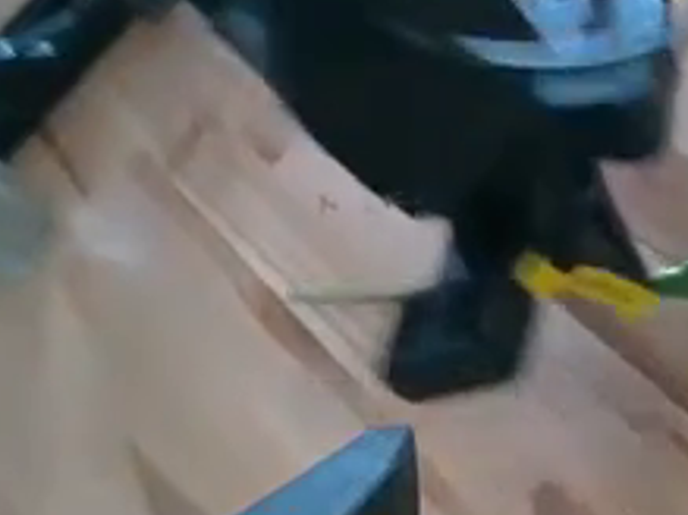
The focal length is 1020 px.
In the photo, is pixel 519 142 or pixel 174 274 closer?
pixel 519 142

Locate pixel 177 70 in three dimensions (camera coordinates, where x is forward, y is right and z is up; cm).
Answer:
(65.5, -9.4, 11.1)

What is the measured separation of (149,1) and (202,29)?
0.381 meters

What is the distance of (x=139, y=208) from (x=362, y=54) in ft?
1.294

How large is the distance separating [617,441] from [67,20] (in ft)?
1.492

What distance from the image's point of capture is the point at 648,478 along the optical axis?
387 millimetres

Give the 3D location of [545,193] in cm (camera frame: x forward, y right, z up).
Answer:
(33.4, 6.7, 2.1)

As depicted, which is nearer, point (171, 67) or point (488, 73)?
point (488, 73)

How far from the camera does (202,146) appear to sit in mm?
614

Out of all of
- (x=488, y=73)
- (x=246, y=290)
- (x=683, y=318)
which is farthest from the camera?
(x=246, y=290)

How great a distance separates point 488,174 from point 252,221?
0.839 feet

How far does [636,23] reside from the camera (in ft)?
0.977

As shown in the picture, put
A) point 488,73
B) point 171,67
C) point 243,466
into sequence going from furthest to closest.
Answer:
point 171,67
point 243,466
point 488,73

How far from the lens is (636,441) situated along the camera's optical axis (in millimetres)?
396

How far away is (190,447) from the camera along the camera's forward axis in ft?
1.728

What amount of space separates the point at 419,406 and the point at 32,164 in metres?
0.342

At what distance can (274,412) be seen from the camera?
506mm

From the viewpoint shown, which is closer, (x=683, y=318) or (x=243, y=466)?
(x=683, y=318)

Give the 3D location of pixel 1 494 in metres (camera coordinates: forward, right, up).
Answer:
(0.587, -0.174, -0.126)

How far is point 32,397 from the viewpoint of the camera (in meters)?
0.605

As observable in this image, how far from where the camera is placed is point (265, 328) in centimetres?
53.1

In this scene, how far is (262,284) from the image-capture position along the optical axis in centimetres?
54.5

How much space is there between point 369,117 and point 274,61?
0.025m
